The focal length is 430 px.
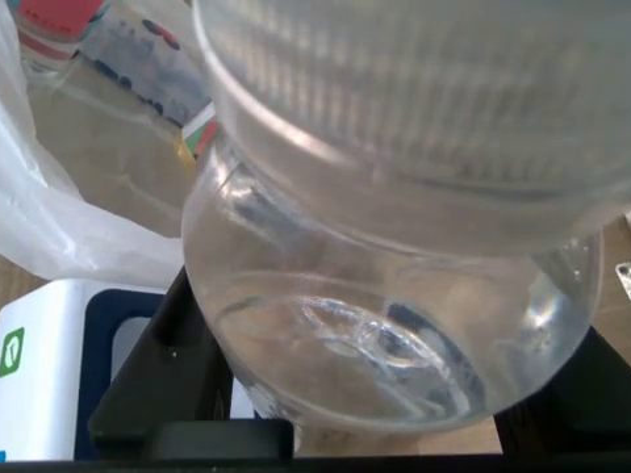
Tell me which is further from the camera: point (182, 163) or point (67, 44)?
point (182, 163)

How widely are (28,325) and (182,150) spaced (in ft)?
0.589

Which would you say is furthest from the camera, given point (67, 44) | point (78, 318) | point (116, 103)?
point (116, 103)

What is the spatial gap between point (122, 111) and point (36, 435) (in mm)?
218

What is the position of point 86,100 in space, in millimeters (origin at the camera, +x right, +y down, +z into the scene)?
(-150, -89, 274)

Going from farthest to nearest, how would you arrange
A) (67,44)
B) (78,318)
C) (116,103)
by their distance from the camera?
(116,103), (67,44), (78,318)

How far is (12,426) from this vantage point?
0.155 meters

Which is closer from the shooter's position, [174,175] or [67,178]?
[67,178]

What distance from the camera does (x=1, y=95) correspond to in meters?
0.157

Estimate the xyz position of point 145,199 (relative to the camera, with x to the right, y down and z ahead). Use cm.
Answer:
(-11.3, -2.5, 28.2)

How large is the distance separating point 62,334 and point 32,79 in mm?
175

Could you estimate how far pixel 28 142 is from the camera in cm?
15.9

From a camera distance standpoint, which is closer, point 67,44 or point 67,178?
point 67,178

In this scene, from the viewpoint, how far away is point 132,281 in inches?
7.25

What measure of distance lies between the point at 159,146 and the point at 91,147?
53mm

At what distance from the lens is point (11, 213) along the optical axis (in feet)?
0.539

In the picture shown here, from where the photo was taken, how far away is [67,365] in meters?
0.157

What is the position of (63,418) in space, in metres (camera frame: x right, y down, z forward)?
(-0.089, 0.065, 0.149)

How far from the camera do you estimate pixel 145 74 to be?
31.2 centimetres

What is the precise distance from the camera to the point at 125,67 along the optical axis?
302mm

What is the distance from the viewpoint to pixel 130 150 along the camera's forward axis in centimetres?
28.5

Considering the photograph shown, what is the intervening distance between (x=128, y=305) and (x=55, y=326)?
0.091 ft
